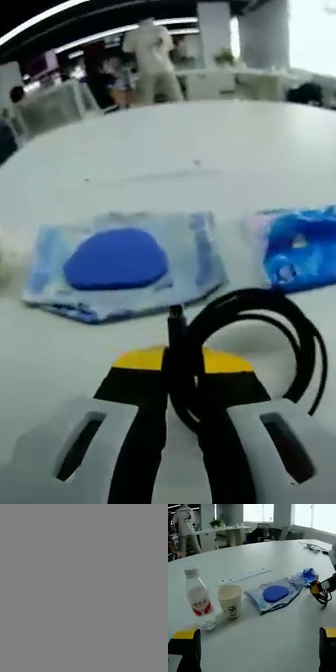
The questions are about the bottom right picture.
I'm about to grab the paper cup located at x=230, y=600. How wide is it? 5.9 centimetres.
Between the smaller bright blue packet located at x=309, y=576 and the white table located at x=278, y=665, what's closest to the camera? The white table.
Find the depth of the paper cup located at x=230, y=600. 28.7 centimetres.
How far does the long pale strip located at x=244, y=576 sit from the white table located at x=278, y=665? 41.7 centimetres.
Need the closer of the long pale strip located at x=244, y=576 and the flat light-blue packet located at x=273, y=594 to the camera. The flat light-blue packet.
